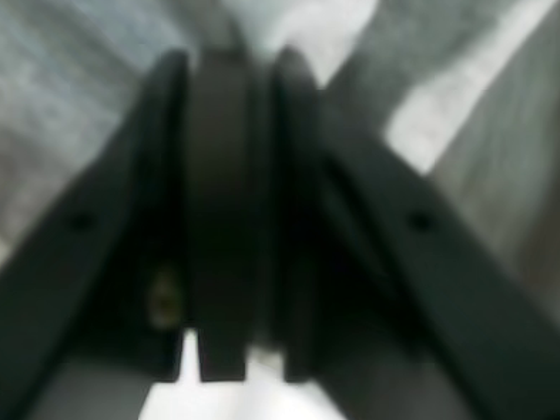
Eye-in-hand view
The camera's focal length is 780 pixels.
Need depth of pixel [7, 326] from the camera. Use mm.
70 mm from the camera.
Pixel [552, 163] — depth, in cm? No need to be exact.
Around 19 cm.
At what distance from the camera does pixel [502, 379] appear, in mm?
I'd say 64 mm.
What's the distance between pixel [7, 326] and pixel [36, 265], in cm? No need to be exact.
Estimated: 1 cm.
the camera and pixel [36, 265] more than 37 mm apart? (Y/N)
Y.
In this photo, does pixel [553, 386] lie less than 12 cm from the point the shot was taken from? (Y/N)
Y.
